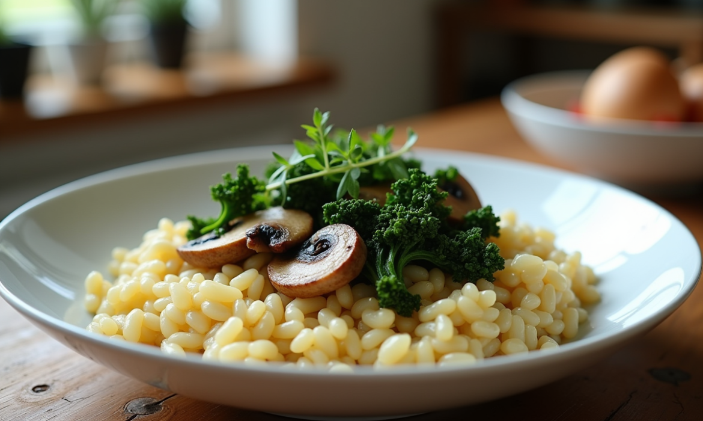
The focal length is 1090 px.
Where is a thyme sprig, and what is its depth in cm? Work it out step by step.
Pixel: (340, 156)
Endpoints: (280, 163), (412, 147)
Size in pixels = √((412 - 280)² + (163 - 147)²) = 133 px
True size ≈ 5.0 cm
Depth = focal length × true size / size in pixels = 1090 × 5.0 / 133 = 41.0 cm
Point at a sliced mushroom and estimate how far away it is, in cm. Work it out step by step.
Pixel: (237, 238)
Endpoints: (181, 258), (311, 219)
Size in pixels = √((311 - 181)² + (258 - 219)²) = 136 px
True size ≈ 5.0 cm
Depth = focal length × true size / size in pixels = 1090 × 5.0 / 136 = 40.1 cm
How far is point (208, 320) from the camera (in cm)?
37.4
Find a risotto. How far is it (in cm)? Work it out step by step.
Pixel: (342, 313)
Endpoints: (89, 306), (598, 299)
Size in pixels = √((598 - 89)² + (306 - 299)²) = 509 px
True size ≈ 17.6 cm
Depth = focal length × true size / size in pixels = 1090 × 17.6 / 509 = 37.7 cm
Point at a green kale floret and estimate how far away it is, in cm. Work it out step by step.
Pixel: (413, 239)
Endpoints: (323, 206), (502, 268)
Size in pixels = √((502 - 323)² + (268 - 206)²) = 189 px
True size ≈ 6.6 cm
Depth = focal length × true size / size in pixels = 1090 × 6.6 / 189 = 38.1 cm
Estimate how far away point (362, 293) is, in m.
0.375
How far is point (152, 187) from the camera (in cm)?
49.3
